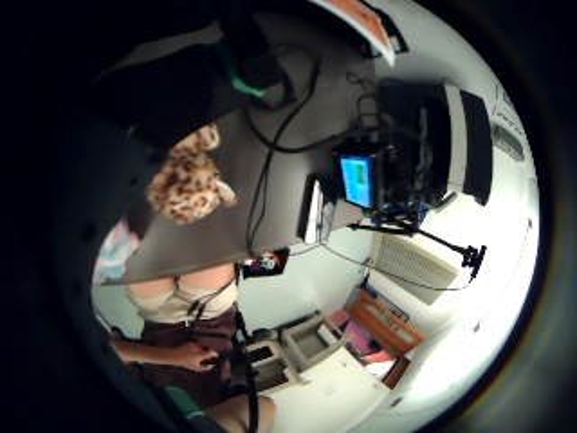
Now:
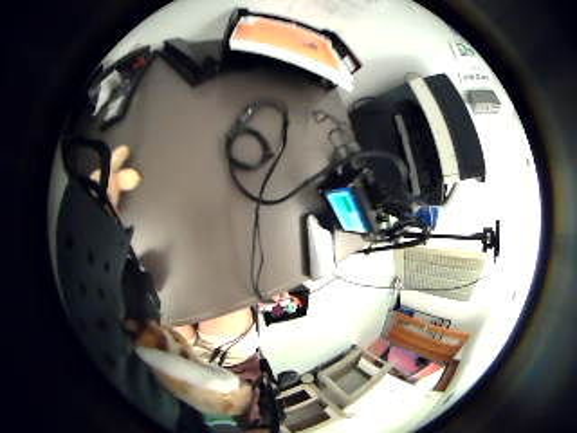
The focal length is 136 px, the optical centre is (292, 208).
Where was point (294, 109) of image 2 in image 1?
[328, 63]
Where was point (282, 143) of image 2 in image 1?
[308, 91]
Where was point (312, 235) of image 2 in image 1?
[316, 197]
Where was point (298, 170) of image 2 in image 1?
[315, 126]
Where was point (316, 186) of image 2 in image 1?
[331, 148]
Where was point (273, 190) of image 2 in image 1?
[288, 139]
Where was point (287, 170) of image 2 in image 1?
[307, 121]
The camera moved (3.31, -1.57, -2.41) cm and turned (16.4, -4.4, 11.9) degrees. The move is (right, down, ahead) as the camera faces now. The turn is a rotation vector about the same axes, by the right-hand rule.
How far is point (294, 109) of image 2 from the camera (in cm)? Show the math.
In image 1: (328, 63)
Lens distortion: too large to triangulate
Depth by eye: about 32.6 cm
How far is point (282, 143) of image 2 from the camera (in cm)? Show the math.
In image 1: (308, 91)
Lens distortion: too large to triangulate
Depth by eye: about 30.3 cm
